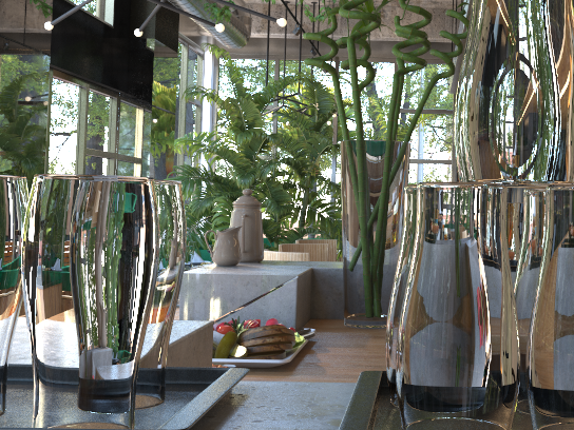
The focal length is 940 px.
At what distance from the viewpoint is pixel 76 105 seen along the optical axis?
1016 cm

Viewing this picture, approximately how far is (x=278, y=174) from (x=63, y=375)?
11203mm

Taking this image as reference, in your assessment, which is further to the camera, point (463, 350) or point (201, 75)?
point (201, 75)

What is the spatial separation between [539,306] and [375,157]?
182cm

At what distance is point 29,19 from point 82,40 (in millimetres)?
1995

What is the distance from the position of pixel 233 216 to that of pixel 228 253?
23cm

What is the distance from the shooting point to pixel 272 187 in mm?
11400

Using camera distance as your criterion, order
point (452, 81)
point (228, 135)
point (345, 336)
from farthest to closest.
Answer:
point (228, 135)
point (452, 81)
point (345, 336)

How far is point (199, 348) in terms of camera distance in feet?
4.79

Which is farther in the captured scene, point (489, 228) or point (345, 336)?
point (345, 336)

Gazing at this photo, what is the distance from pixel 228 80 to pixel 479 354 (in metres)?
14.9

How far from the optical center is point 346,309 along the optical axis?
263 centimetres

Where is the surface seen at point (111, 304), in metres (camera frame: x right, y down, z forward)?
(-0.13, 0.07, 0.76)

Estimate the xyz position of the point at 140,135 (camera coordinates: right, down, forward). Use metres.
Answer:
(-1.66, -0.93, 11.25)

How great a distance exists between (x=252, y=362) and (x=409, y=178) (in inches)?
522

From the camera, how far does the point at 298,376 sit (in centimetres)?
189

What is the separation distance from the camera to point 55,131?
9.65 meters

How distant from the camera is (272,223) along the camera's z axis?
11.4 m

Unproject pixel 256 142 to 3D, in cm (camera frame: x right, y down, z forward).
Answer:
(-35, -87, 1143)

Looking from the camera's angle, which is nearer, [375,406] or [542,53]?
[542,53]

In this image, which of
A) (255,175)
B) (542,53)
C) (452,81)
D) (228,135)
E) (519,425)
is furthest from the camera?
(228,135)

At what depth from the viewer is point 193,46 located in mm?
14538

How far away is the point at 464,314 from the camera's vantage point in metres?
0.74
